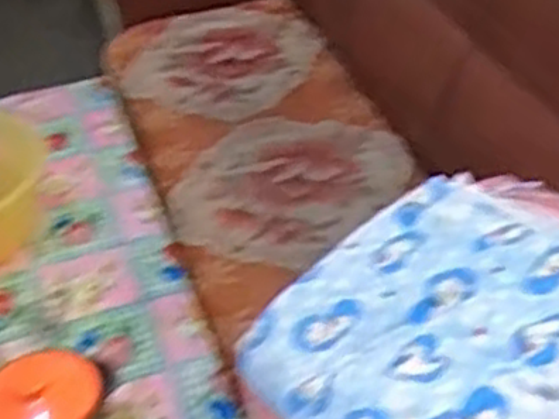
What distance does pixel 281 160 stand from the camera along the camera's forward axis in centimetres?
192.6

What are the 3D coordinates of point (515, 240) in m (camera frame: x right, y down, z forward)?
(0.278, 0.036, 1.065)

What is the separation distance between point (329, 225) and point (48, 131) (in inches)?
22.22

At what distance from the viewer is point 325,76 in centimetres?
205.8

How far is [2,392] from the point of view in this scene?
1215mm

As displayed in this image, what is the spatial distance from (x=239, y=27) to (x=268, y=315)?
1217mm

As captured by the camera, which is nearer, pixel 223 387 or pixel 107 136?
pixel 223 387

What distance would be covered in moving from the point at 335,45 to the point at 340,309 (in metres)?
1.11

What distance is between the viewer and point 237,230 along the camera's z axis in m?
1.70

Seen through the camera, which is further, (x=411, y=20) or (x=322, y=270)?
(x=411, y=20)

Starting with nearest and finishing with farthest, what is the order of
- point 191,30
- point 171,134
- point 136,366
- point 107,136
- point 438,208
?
point 438,208
point 136,366
point 107,136
point 171,134
point 191,30

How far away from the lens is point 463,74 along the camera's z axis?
176.4 centimetres

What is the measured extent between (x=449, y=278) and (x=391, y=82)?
0.95 metres

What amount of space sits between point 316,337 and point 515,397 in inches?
12.25

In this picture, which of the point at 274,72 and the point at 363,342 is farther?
the point at 274,72

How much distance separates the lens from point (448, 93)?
1811 millimetres

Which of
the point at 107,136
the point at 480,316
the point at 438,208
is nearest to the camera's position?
the point at 480,316

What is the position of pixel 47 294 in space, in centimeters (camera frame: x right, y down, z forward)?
(-36.5, 13.3, 145.6)

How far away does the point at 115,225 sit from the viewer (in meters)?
1.63

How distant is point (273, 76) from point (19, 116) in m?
0.61

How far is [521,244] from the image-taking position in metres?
1.05

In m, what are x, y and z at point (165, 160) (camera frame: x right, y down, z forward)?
(-0.241, -0.105, 1.952)

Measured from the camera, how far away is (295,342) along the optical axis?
44.36 inches
